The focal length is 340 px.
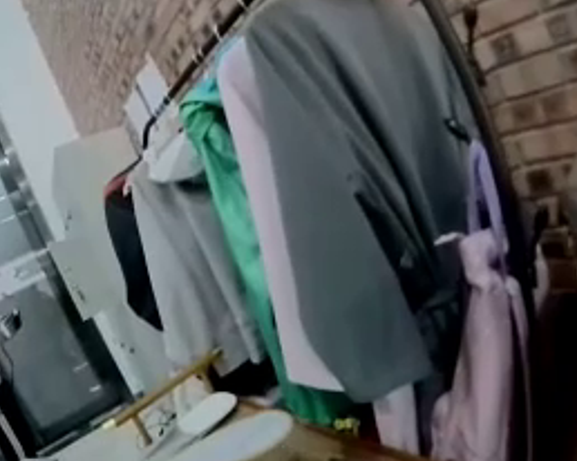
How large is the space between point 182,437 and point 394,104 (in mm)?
766

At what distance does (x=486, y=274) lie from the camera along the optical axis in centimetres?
41.4

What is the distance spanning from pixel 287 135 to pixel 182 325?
2.069ft

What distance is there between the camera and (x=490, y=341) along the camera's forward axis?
1.343 ft

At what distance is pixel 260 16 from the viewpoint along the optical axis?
39.9 cm

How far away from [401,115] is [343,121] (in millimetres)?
95

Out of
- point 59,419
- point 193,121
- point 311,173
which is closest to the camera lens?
point 311,173

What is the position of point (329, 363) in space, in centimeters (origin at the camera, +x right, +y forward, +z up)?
(5.6, 39.8, -15.8)

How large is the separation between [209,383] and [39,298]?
6.489ft

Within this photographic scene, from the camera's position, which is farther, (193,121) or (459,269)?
(193,121)

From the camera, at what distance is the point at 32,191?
2062 millimetres

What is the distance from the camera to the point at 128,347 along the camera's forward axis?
1.749m

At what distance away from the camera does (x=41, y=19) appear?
2010mm

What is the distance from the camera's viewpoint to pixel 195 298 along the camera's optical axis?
0.843 meters

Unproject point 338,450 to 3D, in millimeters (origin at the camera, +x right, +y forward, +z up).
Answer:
(106, 514, -369)

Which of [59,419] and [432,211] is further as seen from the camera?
[59,419]

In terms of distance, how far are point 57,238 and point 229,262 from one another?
1.952 metres

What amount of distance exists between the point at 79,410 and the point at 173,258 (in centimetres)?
215.8

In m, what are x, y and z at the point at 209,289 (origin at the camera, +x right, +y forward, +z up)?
(-0.207, 0.868, -0.153)

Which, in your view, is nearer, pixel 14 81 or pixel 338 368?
pixel 338 368

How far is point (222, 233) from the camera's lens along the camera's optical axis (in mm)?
864

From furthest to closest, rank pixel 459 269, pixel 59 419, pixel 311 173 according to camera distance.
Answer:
1. pixel 59 419
2. pixel 459 269
3. pixel 311 173

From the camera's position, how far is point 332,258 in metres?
0.392
